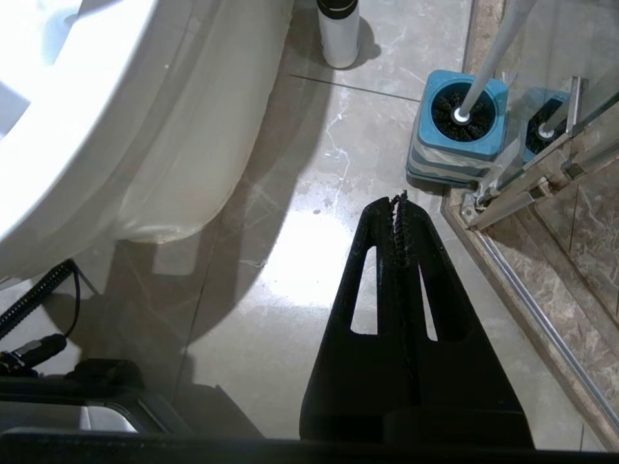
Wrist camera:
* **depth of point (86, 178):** 26.0 centimeters
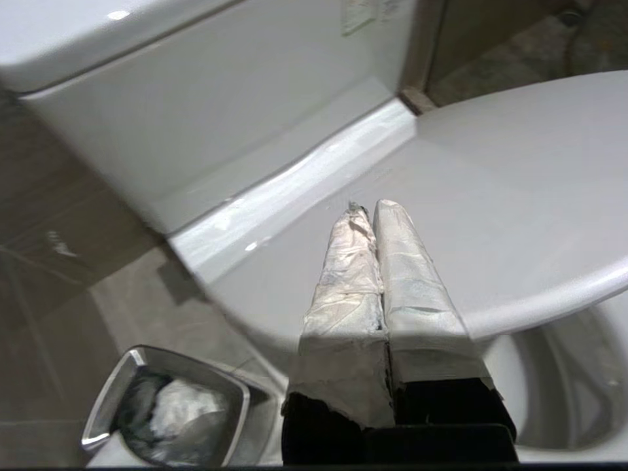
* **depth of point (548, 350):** 58.4 centimeters
